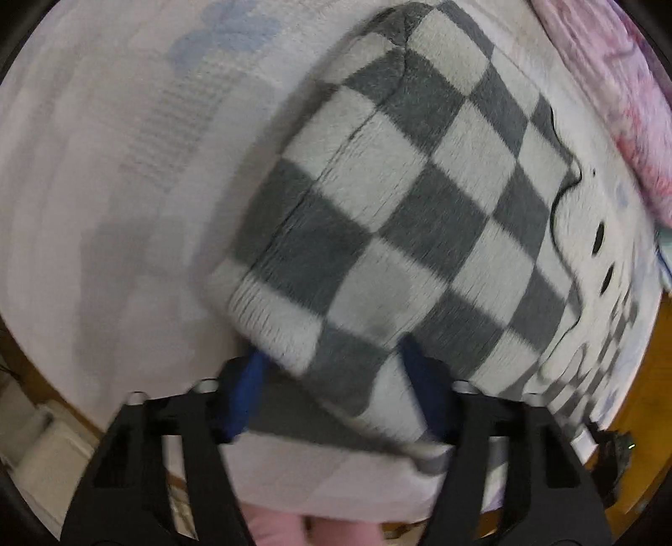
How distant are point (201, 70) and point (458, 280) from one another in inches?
8.18

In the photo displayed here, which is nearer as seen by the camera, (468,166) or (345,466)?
(468,166)

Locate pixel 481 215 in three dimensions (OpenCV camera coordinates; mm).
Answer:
(95, -36, 145)

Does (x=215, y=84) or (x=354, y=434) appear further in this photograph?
(x=354, y=434)

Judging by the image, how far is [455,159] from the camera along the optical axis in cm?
13.3

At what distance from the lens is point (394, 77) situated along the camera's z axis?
11.4cm

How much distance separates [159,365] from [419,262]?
0.176m

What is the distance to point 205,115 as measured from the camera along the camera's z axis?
4.39 inches

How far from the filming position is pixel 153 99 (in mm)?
99

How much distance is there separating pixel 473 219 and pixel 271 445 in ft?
0.704

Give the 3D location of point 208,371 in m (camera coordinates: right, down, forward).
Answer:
(-0.080, 0.063, 0.139)

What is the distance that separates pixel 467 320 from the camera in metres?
0.156

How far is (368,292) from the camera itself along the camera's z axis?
0.140 m

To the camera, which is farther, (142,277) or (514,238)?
(514,238)

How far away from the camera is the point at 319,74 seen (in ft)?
0.393

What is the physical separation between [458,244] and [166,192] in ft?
0.575

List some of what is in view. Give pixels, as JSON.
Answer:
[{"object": "grey-and-white checkered fleece garment", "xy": [402, 201]}, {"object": "pale blue-and-white patterned bedsheet", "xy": [105, 167]}]

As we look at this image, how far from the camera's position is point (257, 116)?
0.120m
